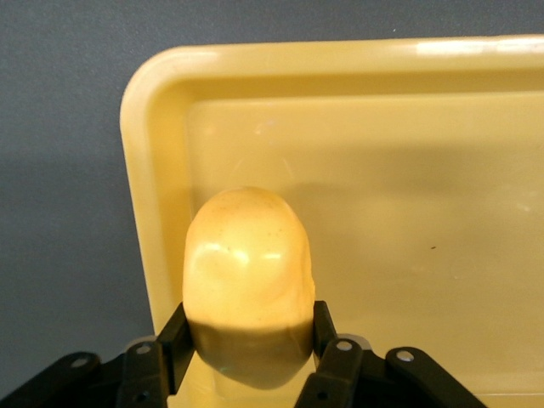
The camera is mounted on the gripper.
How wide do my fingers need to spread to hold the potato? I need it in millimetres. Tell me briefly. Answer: Measured across, the potato comes to 58 millimetres.
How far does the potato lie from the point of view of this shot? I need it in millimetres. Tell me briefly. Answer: The potato sits 129 millimetres from the camera.
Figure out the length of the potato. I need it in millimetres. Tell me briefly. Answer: At its longest, the potato measures roughly 87 millimetres.
